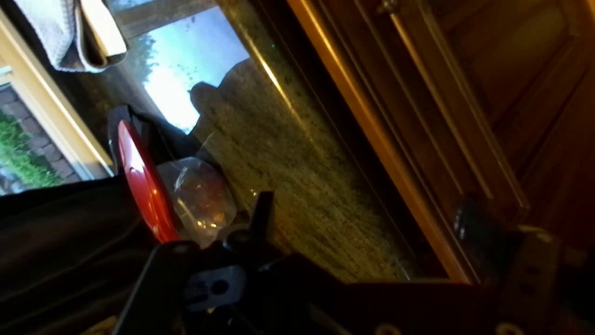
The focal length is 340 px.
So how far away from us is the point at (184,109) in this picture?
49.5 cm from the camera.
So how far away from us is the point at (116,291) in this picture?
69.1 cm from the camera.
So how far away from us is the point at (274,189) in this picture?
43.1 cm from the camera.
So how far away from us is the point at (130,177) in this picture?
50.9 cm from the camera.
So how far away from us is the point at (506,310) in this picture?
7.5 cm from the camera.
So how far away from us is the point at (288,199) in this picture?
41.8 cm from the camera.
